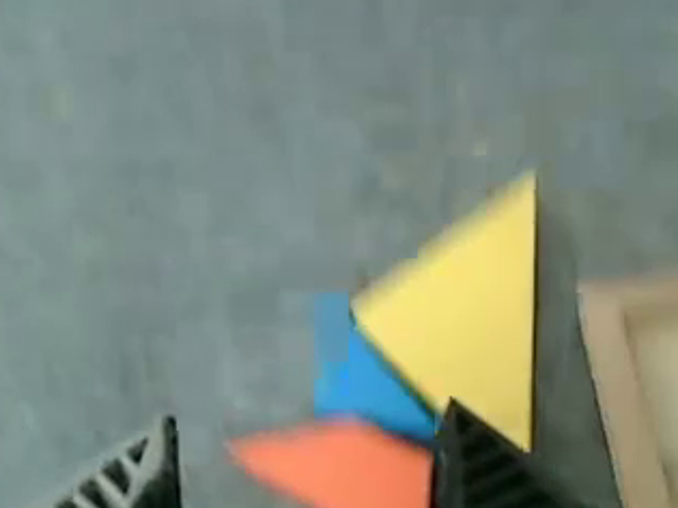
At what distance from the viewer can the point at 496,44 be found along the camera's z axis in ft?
0.926

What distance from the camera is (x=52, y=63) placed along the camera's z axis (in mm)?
297

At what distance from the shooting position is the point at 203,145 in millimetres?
280

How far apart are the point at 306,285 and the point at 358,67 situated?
0.068 m

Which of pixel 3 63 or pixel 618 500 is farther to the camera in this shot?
pixel 3 63

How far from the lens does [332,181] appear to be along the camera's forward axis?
27.2 cm

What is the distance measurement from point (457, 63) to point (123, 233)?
0.347 ft

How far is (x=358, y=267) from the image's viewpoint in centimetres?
26.3

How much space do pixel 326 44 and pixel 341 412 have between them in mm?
116

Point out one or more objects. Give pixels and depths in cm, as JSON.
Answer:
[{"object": "orange triangle", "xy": [345, 476], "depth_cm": 22.5}]

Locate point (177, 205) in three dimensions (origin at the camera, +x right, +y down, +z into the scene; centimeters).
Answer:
(-4.6, -1.4, 27.4)

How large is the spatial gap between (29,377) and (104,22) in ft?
0.374

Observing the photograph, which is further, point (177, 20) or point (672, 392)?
point (177, 20)

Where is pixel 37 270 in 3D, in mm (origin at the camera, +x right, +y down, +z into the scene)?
(-85, 5, 271)

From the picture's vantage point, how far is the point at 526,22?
0.929 ft

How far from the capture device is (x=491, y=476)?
0.108 meters

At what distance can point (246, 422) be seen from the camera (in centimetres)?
24.9
